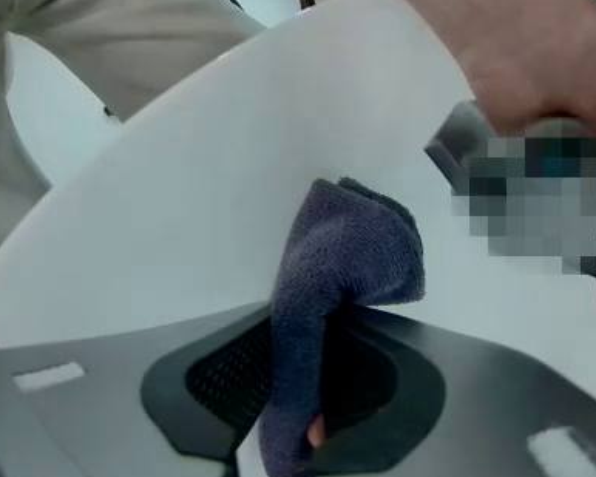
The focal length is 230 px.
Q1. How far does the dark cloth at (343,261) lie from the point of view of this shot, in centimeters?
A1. About 8.6 cm

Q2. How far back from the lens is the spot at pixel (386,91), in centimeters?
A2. About 11.1 cm

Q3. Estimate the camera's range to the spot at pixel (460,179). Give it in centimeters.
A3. About 7.1 cm

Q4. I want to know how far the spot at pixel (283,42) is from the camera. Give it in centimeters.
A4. About 8.6 cm

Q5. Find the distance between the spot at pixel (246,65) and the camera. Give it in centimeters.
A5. About 8.4 cm

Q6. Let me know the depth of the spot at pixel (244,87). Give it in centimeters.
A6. About 8.7 cm

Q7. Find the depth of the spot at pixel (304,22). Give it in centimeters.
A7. About 8.5 cm

